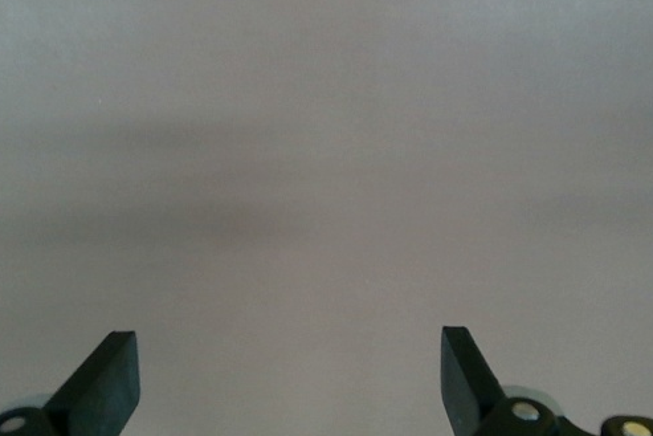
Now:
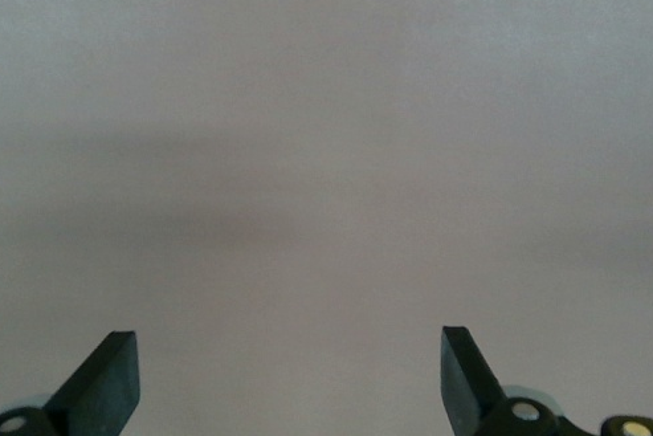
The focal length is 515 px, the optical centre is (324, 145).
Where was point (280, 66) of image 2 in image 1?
[253, 55]
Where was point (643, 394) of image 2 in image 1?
[649, 369]
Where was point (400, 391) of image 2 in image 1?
[401, 381]
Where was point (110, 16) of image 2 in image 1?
[71, 13]
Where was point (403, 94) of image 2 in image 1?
[384, 76]
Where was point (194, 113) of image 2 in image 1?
[167, 109]
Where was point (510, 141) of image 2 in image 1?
[499, 118]
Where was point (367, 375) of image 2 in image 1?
[366, 367]
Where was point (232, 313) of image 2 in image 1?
[223, 313]
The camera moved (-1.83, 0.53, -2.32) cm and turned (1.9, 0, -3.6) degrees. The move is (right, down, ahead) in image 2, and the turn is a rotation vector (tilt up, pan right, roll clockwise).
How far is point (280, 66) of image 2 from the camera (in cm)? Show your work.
Same point in image 1: (253, 55)
Lens distortion: small
With the camera's turn undone = (253, 55) rotated by (-1.9, 0, 3.6) degrees = (259, 68)
Shift in x = 259 - 280 = -21 px
Pixels from centre = 259 - 324 = -65 px
Depth = (focal length × move right - pixels from centre × move ahead) / shift = (515 × (-1.83) - (-65) × (-2.32)) / (-21) = (-942.45 - 150.8) / (-21) = -1093.25 / (-21) = 52.1 cm
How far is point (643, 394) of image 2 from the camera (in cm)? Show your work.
Same point in image 1: (649, 369)
Lens distortion: small
With the camera's turn undone = (649, 369) rotated by (-1.9, 0, 3.6) degrees = (639, 410)
Shift in y = 410 - 394 = 16 px
Pixels from centre = 410 - 145 = 265 px
Depth = (focal length × move down - pixels from centre × move ahead) / shift = (515 × 0.53 - 265 × (-2.32)) / 16 = (272.95 - (-614.8)) / 16 = 887.75 / 16 = 55.5 cm
